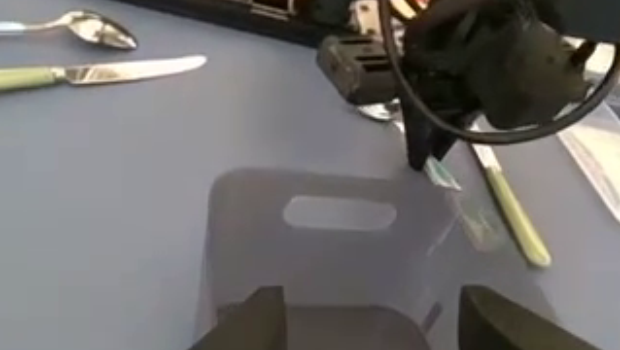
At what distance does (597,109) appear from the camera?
1.673ft

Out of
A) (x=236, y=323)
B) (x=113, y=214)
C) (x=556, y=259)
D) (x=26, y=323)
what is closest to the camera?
(x=236, y=323)

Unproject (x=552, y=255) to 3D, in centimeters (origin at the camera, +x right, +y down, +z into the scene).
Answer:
(16.3, 5.4, 42.2)

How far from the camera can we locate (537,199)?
472 millimetres

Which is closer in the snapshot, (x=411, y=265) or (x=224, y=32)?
(x=411, y=265)

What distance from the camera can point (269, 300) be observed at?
9.7 cm

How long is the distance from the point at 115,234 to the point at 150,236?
18 mm

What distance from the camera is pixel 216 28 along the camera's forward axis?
54.6 cm

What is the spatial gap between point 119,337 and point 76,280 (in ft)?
0.127

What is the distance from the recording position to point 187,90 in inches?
18.10

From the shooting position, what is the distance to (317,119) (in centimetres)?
47.8

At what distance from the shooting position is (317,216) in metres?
0.295

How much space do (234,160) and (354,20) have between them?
231 mm

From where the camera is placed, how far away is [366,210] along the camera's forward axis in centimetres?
30.3

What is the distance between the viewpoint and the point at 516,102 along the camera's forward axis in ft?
1.094

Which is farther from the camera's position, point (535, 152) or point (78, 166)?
point (535, 152)

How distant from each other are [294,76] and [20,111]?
21.4cm

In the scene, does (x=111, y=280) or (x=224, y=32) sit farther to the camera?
(x=224, y=32)

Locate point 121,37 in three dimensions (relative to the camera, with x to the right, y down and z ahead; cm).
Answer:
(-14.0, -10.1, 47.7)

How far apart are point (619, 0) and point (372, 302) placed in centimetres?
18.4

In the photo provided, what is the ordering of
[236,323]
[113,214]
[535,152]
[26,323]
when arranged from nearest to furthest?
1. [236,323]
2. [26,323]
3. [113,214]
4. [535,152]

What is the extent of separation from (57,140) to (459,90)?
23.7cm

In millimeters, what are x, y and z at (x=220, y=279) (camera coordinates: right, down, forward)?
(-42, 48, 291)
